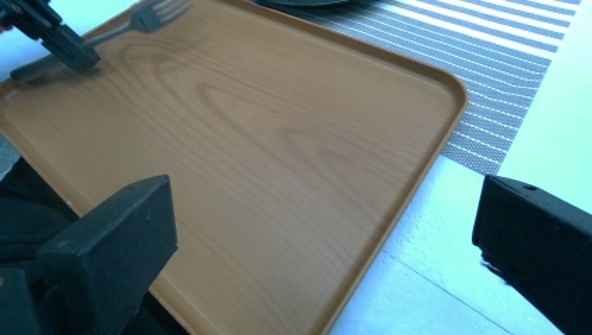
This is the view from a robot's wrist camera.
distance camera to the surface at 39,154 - 25.6 centimetres
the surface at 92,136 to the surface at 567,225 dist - 30.9 centimetres
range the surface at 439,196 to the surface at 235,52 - 23.3 centimetres
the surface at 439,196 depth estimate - 20.6 centimetres
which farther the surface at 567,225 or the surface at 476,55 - the surface at 476,55
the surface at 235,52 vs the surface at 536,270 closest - the surface at 536,270
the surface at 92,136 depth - 26.2 centimetres
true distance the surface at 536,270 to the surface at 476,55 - 26.8 centimetres
